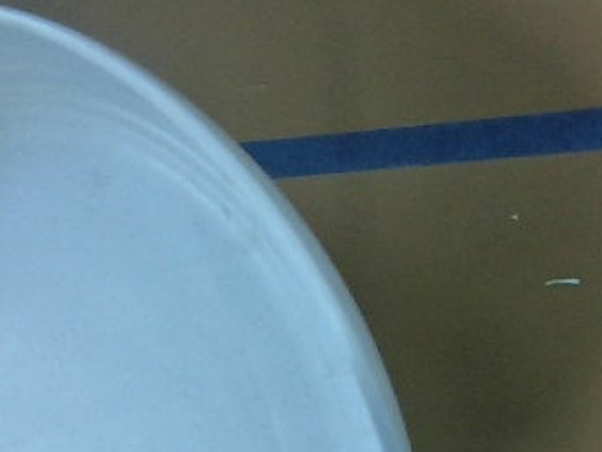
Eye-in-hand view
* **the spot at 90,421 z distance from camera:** 19.1 centimetres
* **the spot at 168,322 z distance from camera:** 17.2 centimetres
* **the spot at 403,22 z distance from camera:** 19.5 centimetres
